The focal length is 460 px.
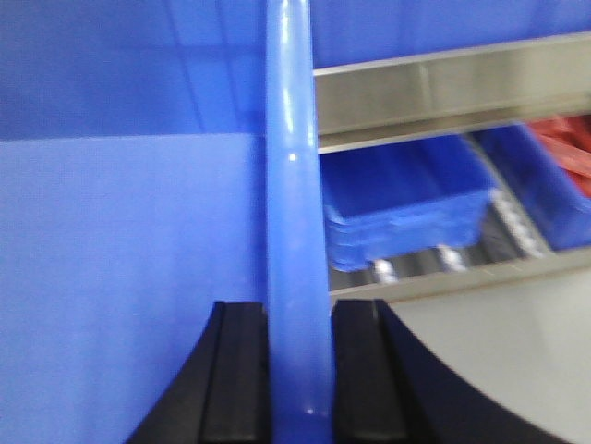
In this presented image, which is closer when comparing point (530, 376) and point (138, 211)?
point (138, 211)

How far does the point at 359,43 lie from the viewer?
40.1cm

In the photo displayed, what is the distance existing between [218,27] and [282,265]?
179 millimetres

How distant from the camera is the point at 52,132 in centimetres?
32.1

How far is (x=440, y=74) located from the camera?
439 millimetres

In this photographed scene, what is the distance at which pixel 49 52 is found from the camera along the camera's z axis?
0.861 feet

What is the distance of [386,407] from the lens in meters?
0.080

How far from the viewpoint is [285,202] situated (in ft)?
0.444

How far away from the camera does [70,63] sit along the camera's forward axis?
270mm

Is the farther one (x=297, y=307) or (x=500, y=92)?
(x=500, y=92)

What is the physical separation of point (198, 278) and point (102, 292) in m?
0.059

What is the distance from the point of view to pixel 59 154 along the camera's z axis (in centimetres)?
32.0

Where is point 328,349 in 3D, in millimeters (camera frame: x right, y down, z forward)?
(7, 31, 100)

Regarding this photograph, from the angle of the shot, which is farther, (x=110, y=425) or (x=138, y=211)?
(x=138, y=211)

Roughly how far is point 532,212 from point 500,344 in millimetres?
303

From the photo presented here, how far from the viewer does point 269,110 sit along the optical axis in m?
0.162

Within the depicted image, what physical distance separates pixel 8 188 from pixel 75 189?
1.76 inches

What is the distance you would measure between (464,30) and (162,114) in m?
0.280

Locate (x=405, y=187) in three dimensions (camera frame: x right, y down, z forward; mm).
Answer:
(232, -42, 946)

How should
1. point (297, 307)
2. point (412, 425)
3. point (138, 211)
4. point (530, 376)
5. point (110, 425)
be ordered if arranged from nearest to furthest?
point (412, 425) < point (297, 307) < point (110, 425) < point (138, 211) < point (530, 376)

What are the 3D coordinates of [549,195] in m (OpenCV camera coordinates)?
(0.492, -0.023, 0.879)

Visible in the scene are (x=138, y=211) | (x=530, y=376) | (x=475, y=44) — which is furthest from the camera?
(x=530, y=376)

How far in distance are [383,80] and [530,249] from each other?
675 millimetres
